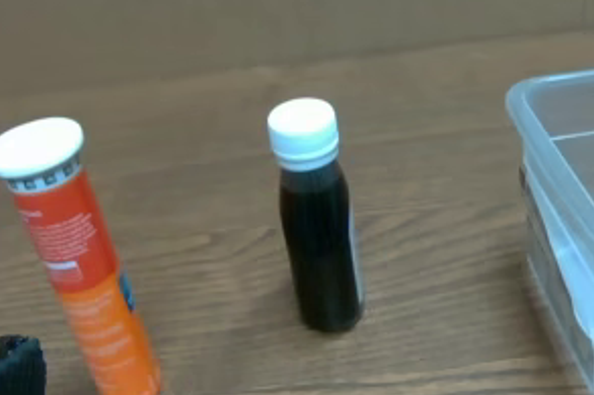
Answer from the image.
The white cap is roughly twenty-seven millimetres across.
